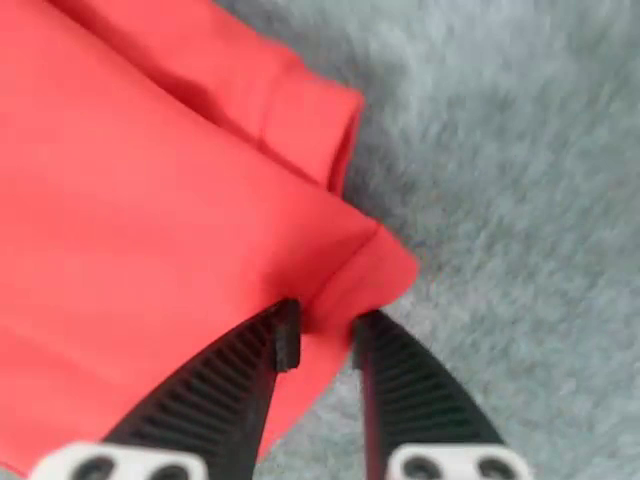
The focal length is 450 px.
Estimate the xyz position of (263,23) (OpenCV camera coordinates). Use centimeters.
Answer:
(-1.8, -5.7, 11.9)

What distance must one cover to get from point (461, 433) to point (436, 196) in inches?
2.90

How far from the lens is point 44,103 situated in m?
0.124

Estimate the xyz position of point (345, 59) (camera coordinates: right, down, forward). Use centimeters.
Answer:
(0.4, -4.9, 12.3)

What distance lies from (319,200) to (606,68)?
87 millimetres

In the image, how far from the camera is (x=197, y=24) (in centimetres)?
11.8

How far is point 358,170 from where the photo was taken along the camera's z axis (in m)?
0.134

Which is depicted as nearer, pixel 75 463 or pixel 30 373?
pixel 75 463

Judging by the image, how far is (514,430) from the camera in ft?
0.559

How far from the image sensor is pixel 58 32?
11.6cm

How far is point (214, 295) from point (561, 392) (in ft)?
0.421

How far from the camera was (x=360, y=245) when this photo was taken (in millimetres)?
130

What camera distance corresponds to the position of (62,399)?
0.152 meters

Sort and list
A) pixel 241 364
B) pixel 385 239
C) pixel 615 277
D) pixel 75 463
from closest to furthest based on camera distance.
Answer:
pixel 75 463
pixel 241 364
pixel 385 239
pixel 615 277

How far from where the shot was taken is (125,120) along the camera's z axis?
123mm

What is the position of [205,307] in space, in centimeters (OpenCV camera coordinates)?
(-3.9, 2.1, 14.1)

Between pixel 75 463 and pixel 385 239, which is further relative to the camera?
pixel 385 239

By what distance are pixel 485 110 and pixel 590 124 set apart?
3.1cm

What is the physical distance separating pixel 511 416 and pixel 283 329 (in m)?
0.103

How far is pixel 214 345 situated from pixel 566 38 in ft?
0.398

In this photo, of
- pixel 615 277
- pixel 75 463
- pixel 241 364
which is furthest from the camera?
pixel 615 277

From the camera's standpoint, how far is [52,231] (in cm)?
13.6

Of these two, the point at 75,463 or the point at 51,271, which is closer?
the point at 75,463
